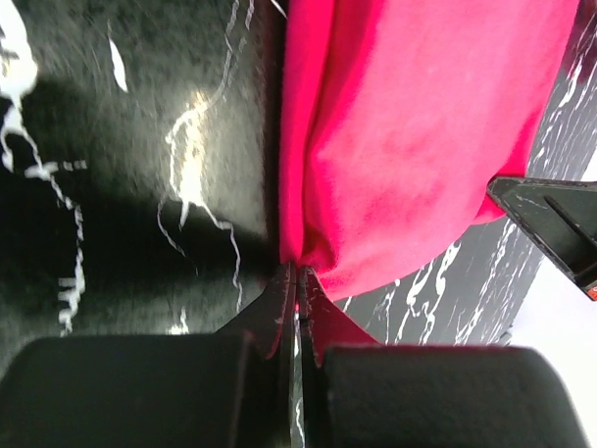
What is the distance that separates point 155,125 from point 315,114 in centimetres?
5.1

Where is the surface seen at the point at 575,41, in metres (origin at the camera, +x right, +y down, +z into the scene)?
(0.218, -0.143, 0.295)

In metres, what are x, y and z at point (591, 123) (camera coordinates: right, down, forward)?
(0.350, -0.121, 0.448)

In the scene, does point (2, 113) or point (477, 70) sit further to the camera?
point (477, 70)

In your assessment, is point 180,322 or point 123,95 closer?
point 123,95

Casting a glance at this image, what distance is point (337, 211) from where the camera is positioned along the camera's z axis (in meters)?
0.143

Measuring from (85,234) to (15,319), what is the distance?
0.026m

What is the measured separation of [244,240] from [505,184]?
201 millimetres

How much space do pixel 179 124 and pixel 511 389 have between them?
3.77 inches

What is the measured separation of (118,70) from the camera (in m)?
0.087

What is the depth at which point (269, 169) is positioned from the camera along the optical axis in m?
0.130

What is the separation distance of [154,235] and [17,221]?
33 mm

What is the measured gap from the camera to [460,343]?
42.4 cm

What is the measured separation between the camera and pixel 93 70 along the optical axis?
0.084 m

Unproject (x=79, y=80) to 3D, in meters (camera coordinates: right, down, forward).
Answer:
(-0.048, -0.031, 0.083)

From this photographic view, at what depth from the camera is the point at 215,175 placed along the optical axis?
11.7 cm

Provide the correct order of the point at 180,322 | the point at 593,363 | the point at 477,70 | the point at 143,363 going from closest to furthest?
the point at 143,363
the point at 180,322
the point at 477,70
the point at 593,363

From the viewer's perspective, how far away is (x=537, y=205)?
9.81 inches

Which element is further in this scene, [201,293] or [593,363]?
[593,363]

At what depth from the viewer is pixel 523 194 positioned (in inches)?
9.90

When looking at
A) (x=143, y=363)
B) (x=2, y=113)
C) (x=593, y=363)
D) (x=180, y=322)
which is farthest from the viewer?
(x=593, y=363)

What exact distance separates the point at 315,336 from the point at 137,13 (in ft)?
0.267

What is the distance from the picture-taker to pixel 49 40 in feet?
0.253
